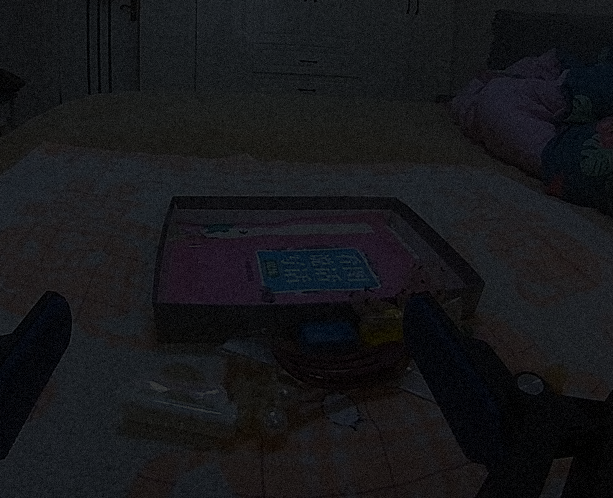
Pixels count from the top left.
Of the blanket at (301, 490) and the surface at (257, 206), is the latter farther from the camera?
yep
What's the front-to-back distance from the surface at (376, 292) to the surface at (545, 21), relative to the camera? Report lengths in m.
1.194 meters
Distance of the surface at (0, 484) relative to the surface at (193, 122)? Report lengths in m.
1.028 meters
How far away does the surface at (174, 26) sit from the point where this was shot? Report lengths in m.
2.302 meters
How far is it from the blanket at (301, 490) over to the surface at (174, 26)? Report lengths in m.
2.785 meters
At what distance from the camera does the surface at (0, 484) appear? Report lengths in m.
0.154 meters
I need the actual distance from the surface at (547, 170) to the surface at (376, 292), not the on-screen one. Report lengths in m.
0.633 meters
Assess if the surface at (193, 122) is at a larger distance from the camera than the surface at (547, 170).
yep
